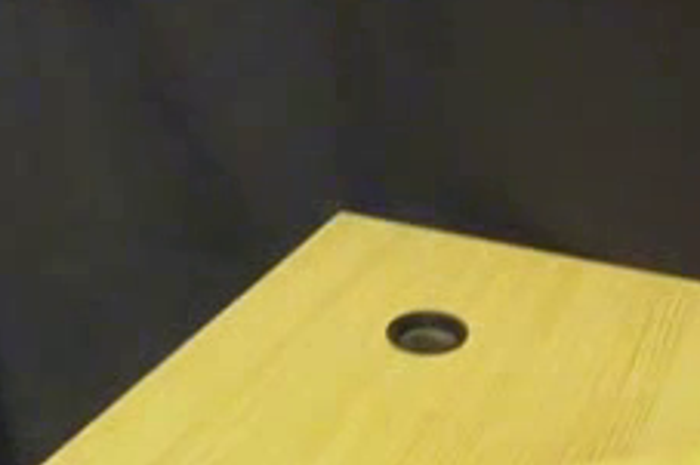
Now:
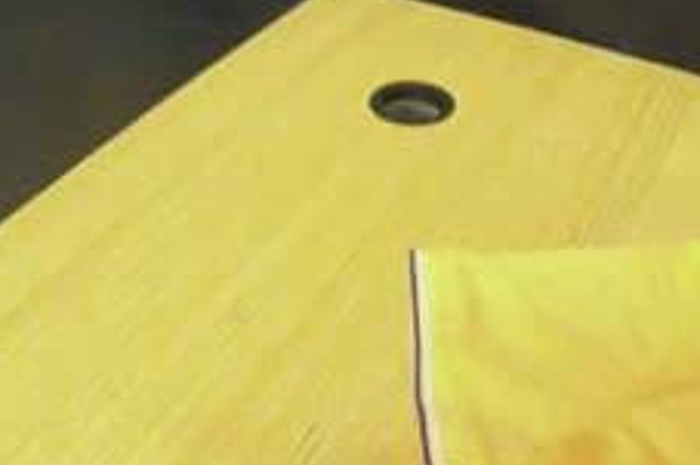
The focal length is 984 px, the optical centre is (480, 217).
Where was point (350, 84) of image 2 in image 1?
[365, 317]
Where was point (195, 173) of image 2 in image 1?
[224, 403]
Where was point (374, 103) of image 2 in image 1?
[391, 334]
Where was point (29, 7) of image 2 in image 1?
[46, 236]
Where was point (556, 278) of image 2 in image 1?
out of view
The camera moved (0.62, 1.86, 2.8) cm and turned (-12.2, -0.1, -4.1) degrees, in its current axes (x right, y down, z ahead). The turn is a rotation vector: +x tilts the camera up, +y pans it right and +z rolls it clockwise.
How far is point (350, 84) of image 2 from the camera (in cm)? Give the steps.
Same point in image 1: (365, 317)
Lens distortion: too large to triangulate
Depth: about 54.1 cm
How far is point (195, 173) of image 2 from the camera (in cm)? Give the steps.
Same point in image 1: (224, 403)
Lens distortion: too large to triangulate
Depth: about 48.9 cm
